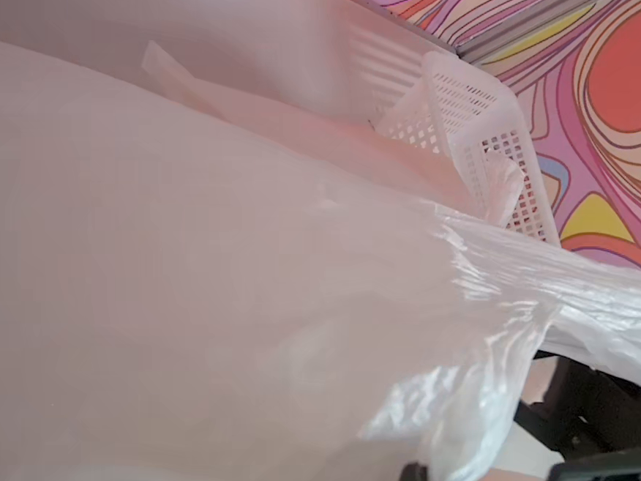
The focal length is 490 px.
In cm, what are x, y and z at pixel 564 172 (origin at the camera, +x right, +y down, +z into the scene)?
(40.2, -10.5, 74.1)

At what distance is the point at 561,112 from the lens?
0.742 meters

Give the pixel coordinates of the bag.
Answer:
[22, 241]

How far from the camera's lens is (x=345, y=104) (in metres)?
0.536

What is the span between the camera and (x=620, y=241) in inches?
26.88

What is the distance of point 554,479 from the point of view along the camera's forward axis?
0.499 ft

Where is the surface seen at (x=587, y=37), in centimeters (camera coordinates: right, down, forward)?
(42.9, -30.6, 70.7)

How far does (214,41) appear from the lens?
1.402 ft

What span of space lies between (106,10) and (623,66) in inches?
27.06

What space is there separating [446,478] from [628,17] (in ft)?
2.657

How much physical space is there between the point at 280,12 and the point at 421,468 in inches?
18.99

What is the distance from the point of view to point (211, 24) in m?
0.431

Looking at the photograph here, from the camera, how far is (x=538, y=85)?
76.8cm

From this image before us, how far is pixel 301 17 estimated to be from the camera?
51.9cm
